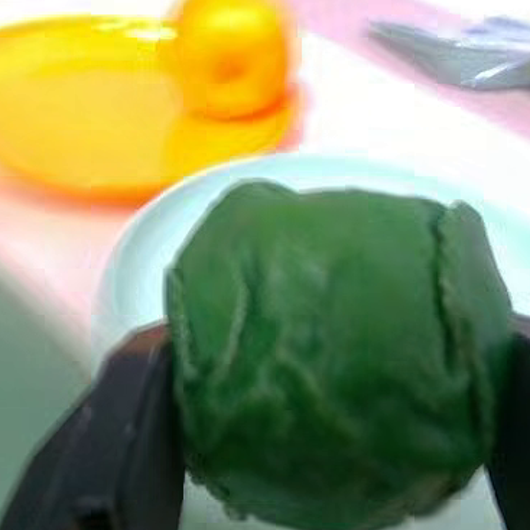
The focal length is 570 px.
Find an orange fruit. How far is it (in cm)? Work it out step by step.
Position in the image: (233, 46)
Opposite edges: (168, 49), (293, 49)
Span in the image = 293 - 168 = 125 px
True span ≈ 7.2 cm
Distance from the camera = focal length × true span / span in the image = 570 × 7.2 / 125 = 32.8 cm
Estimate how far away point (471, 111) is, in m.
0.392
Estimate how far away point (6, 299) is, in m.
0.215
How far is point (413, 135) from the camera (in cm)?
35.4
